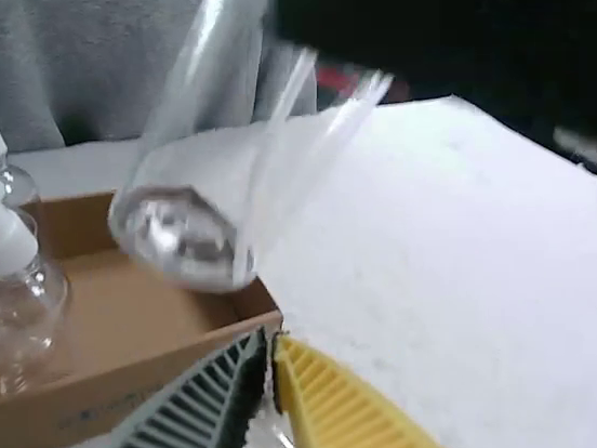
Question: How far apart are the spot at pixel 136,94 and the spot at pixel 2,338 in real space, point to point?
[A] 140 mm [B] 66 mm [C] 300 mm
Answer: C

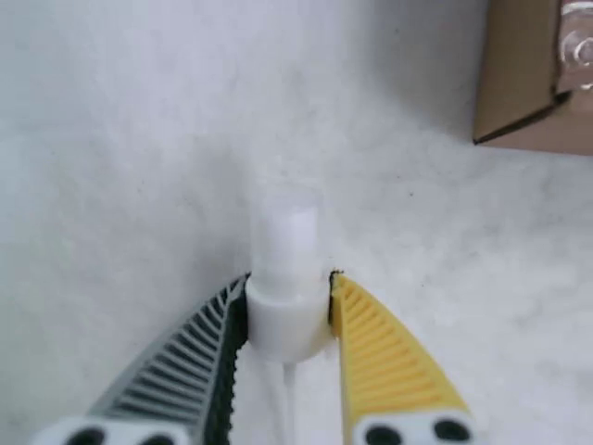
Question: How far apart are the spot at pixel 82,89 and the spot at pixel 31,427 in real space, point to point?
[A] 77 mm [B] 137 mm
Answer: B

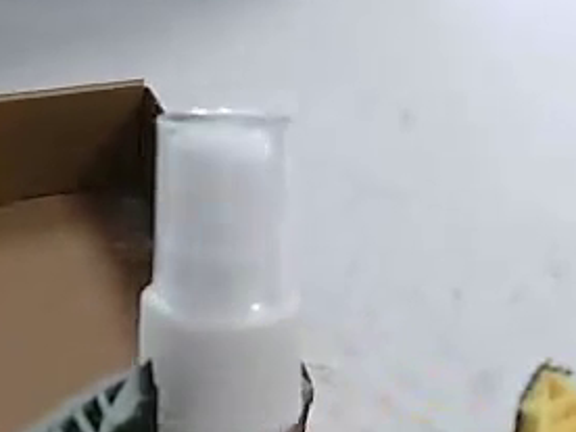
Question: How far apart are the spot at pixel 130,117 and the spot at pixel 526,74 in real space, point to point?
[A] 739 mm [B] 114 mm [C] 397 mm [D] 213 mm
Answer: D

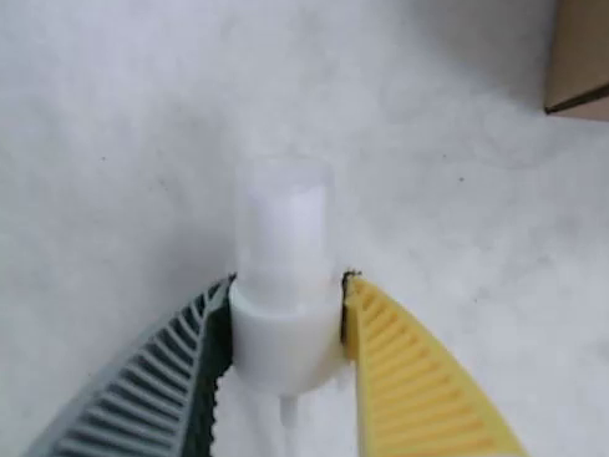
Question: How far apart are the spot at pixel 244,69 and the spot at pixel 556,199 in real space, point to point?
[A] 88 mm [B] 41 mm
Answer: A

